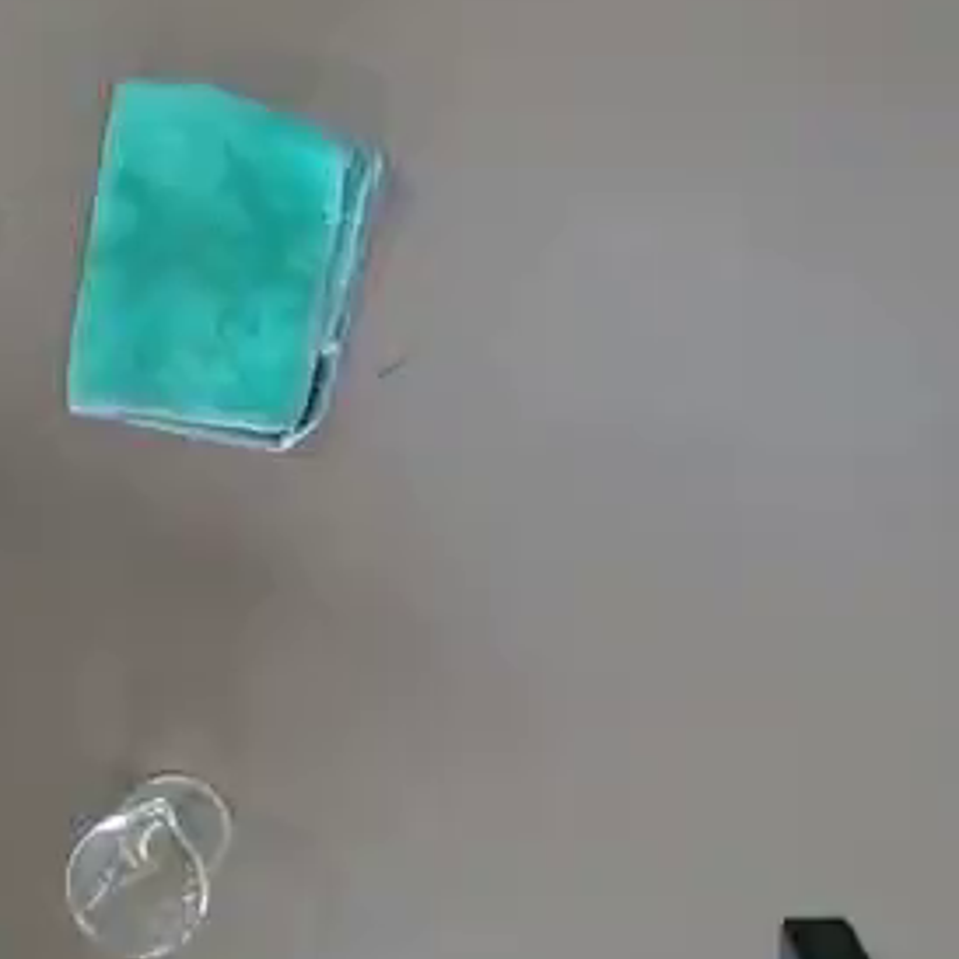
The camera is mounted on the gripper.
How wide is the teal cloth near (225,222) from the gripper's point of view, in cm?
11.2 cm
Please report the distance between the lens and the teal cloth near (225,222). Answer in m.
About 0.589 m from the camera.
